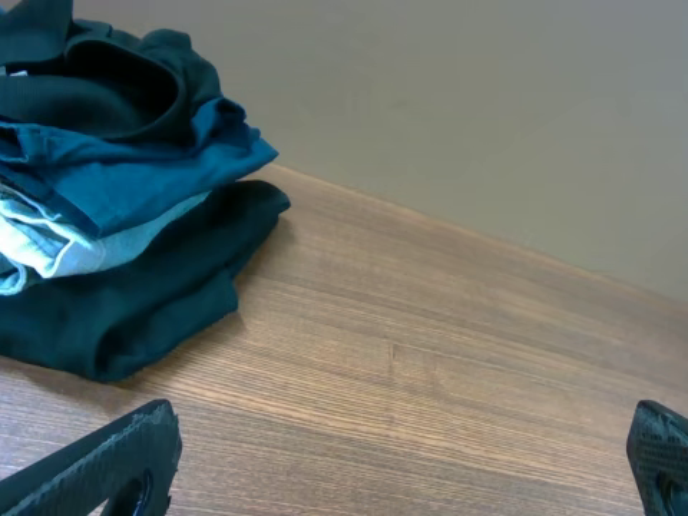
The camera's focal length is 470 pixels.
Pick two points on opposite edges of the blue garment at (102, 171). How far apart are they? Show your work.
Physical size ≈ 19.6 cm
Opposite edges: (5, 179), (274, 158)
Size in pixels = √((274 - 5)² + (179 - 158)²) = 270 px
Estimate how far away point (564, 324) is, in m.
0.53
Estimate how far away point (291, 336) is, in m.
0.35
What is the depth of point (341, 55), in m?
0.53
